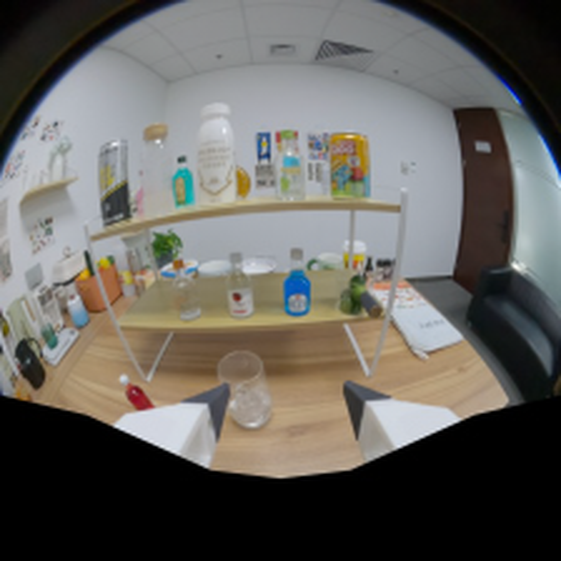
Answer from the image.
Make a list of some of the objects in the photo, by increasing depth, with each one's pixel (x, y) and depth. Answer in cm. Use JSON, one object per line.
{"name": "white bottle", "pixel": [216, 146], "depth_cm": 22.5}
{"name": "yellow drink can", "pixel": [349, 151], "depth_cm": 22.7}
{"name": "clear glass bottle", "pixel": [156, 159], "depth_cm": 22.9}
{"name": "black silver can", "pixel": [121, 184], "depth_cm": 24.0}
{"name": "clear glass bottle", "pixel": [291, 179], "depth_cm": 24.8}
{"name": "clear drinking glass", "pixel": [249, 404], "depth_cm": 26.3}
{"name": "small red bottle", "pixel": [136, 396], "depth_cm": 27.7}
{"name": "clear glass bottle", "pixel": [184, 289], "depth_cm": 30.7}
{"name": "clear glass bottle", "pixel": [239, 289], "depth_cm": 30.9}
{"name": "small teal bottle", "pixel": [296, 289], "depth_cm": 31.3}
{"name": "small teal bottle", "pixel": [184, 191], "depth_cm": 34.7}
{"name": "two-tier shelf rack", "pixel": [154, 309], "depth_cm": 36.3}
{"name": "white book", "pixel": [424, 329], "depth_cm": 47.5}

